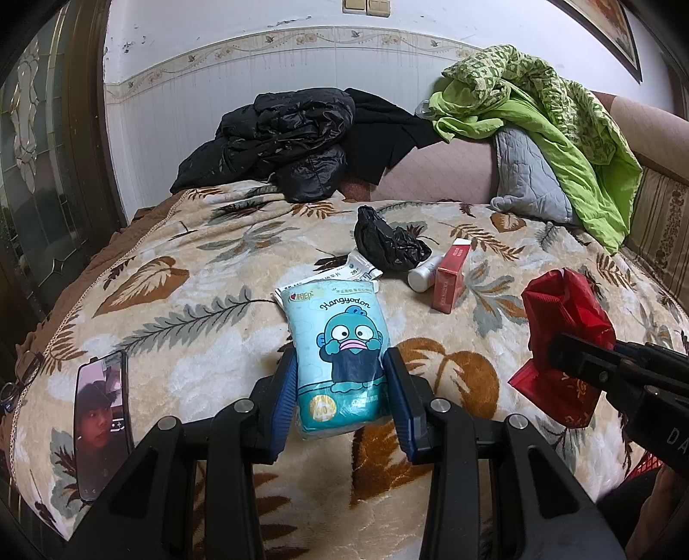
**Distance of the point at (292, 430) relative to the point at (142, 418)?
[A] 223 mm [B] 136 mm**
[B] 136 mm

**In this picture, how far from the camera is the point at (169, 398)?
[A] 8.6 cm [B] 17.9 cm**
[B] 17.9 cm

